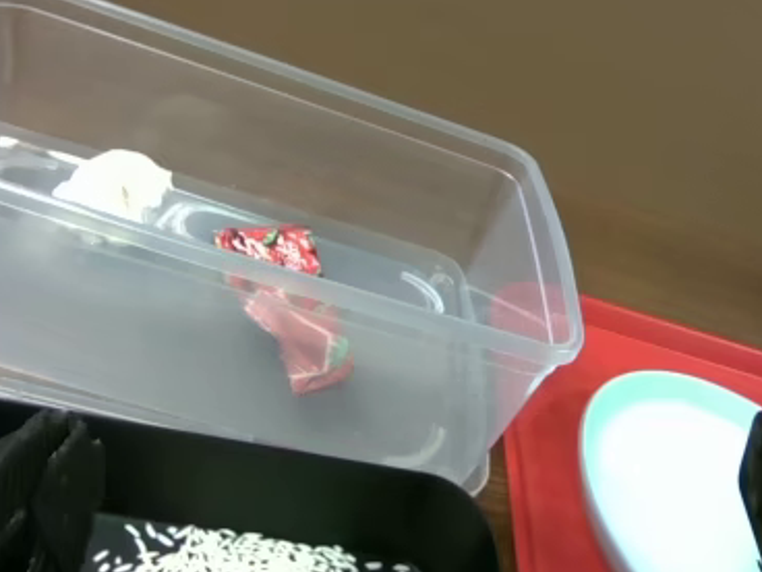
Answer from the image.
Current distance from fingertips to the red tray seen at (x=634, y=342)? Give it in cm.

It's 39.2 cm.

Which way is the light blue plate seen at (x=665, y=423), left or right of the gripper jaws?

Right, I think.

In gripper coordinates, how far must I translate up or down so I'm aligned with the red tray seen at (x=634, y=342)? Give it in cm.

In the gripper's frame, the vertical correction needed to align with the red tray seen at (x=634, y=342) is 20.9 cm down.

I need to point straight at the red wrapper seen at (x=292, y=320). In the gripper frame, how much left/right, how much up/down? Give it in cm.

The sideways and vertical offset from the gripper's axis to the red wrapper seen at (x=292, y=320) is 4.5 cm left and 6.9 cm down.

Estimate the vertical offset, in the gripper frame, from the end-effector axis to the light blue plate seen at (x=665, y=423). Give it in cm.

The gripper's vertical error to the light blue plate seen at (x=665, y=423), expressed in its own frame, is 20.5 cm down.

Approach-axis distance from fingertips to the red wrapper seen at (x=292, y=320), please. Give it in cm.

Estimated 12.8 cm.

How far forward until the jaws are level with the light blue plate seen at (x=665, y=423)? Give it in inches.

Close to 8.6 in.

